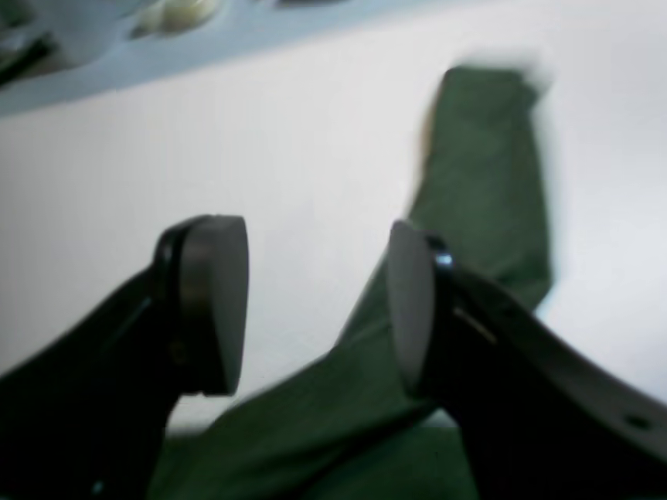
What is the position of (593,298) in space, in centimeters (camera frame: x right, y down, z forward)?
(12.8, 2.4, 21.4)

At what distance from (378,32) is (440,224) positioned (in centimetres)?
20.3

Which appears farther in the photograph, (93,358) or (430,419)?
(430,419)

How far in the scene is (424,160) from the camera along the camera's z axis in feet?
0.912

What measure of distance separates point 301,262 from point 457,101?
158 millimetres

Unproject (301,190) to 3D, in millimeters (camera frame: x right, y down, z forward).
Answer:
(-22, -40, 289)

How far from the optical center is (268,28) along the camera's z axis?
404 millimetres

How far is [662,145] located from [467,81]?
0.409 feet

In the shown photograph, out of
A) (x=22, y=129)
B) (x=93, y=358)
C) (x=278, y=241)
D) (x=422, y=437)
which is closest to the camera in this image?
(x=93, y=358)

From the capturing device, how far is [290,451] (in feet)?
0.657

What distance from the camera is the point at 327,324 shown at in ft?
0.774

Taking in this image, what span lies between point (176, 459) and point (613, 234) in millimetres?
253

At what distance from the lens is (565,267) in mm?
224

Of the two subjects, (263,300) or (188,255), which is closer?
(188,255)

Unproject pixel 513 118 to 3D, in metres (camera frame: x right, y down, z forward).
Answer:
(0.116, -0.085, 0.282)

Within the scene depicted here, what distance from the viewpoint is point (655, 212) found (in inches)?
9.03

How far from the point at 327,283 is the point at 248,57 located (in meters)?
0.249

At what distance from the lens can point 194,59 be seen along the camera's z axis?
1.318 ft

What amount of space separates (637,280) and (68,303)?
0.340 m

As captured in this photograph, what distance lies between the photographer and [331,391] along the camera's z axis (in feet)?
0.707

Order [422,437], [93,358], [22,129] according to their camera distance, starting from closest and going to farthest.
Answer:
[93,358], [422,437], [22,129]

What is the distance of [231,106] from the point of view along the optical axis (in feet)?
1.154

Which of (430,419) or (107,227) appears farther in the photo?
(107,227)
